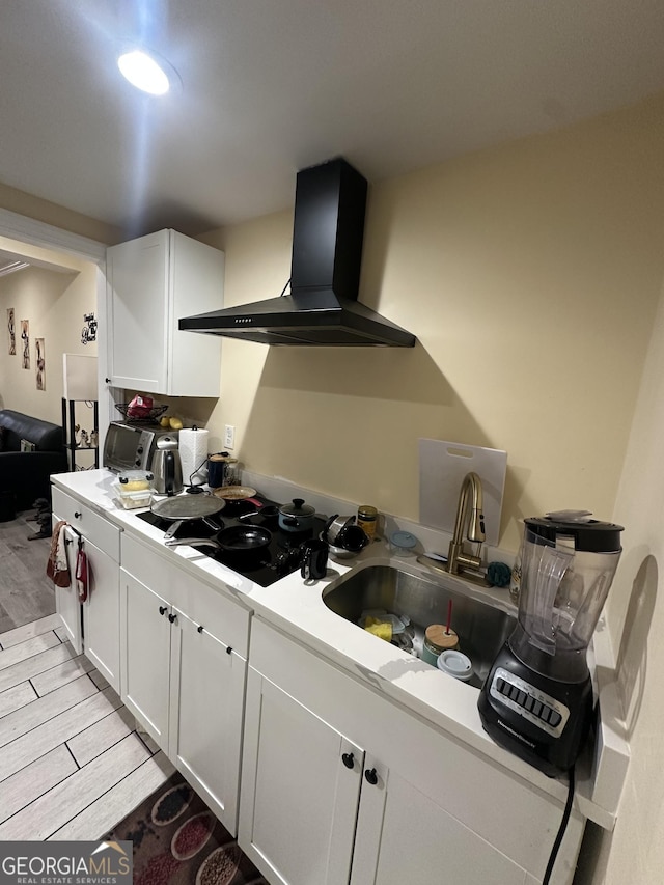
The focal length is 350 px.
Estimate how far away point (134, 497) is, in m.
1.541
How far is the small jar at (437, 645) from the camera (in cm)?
96.9
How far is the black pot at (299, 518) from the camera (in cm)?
139.6
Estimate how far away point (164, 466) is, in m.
1.715
